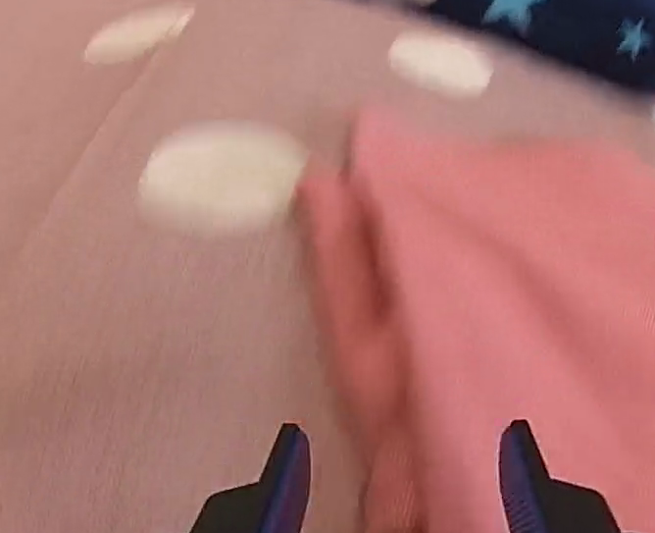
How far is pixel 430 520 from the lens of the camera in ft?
0.473

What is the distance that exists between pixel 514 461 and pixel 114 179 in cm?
19.4

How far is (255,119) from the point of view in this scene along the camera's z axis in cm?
28.4

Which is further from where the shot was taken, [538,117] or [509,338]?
[538,117]

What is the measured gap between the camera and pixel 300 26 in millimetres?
377

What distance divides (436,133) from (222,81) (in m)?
0.117

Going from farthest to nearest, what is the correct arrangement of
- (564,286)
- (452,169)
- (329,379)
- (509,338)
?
(452,169), (564,286), (509,338), (329,379)

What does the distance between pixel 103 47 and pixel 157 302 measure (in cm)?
23.2

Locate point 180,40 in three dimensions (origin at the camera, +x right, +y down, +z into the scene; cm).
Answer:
(-9.3, -13.7, 34.6)

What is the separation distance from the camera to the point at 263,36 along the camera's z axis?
359 mm

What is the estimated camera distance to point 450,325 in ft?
0.662

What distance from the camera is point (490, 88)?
0.361 metres

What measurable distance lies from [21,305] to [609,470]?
7.88 inches

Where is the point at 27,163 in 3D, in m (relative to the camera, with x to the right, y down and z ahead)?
(-0.135, -0.046, 0.244)

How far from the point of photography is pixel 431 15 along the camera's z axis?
43.3cm

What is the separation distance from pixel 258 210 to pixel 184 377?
82mm

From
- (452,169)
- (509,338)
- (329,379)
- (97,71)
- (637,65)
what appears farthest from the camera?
(637,65)

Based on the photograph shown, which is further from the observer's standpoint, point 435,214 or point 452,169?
point 452,169

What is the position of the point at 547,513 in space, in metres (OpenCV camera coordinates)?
(0.033, 0.039, 0.084)

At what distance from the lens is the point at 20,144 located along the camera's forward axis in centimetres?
25.7

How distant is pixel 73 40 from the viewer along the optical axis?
0.356m

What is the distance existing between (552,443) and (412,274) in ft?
0.253

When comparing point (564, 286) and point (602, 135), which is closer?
point (564, 286)
